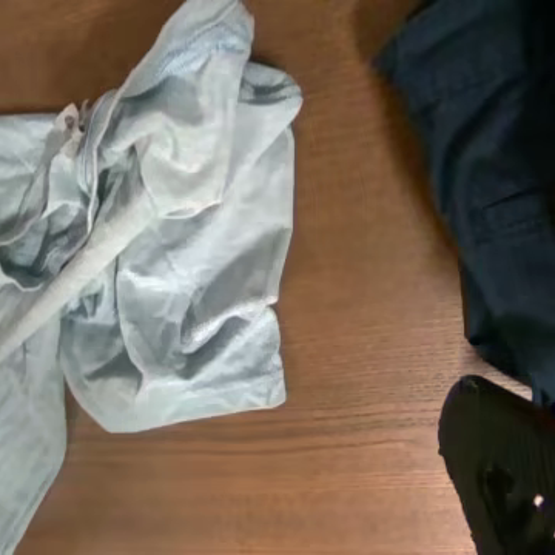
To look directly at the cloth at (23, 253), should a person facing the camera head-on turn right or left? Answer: right
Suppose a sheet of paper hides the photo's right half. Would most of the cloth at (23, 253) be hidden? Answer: no
